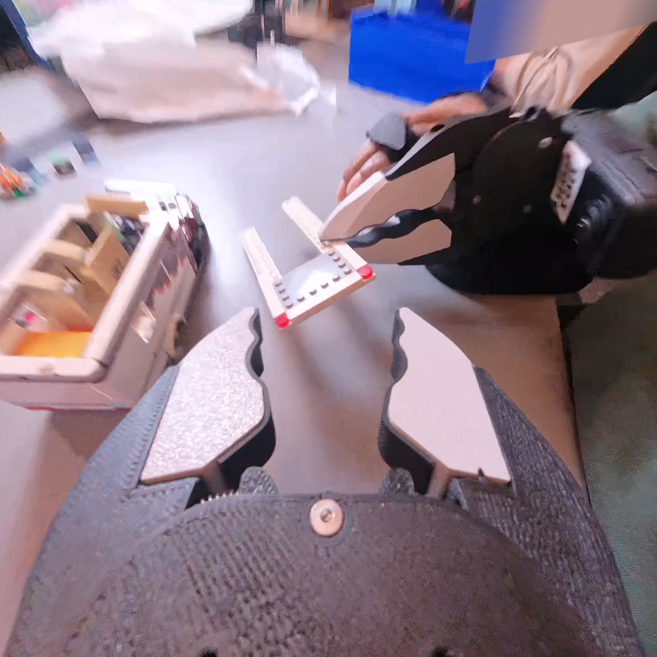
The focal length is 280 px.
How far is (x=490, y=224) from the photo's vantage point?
19.2cm

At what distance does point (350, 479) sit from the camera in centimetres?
16.8

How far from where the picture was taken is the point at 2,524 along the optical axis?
5.49 inches

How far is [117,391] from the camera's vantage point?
0.446ft

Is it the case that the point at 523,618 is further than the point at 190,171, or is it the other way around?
the point at 190,171

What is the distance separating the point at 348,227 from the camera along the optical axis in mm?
179

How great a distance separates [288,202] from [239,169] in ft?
0.434

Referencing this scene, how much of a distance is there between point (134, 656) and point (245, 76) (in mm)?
656

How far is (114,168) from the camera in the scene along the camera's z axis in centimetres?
30.8

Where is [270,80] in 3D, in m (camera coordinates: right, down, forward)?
(-0.104, -0.445, 0.495)

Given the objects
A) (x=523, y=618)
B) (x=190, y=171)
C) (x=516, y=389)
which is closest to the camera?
(x=523, y=618)

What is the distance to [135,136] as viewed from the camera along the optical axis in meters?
0.348

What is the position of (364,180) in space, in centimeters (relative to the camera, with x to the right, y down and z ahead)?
(2.5, -10.3, 19.3)

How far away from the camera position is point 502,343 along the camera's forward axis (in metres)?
0.235

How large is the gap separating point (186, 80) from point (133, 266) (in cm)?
39.6

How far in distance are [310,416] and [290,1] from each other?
132.2 cm

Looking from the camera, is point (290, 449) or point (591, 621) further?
point (290, 449)
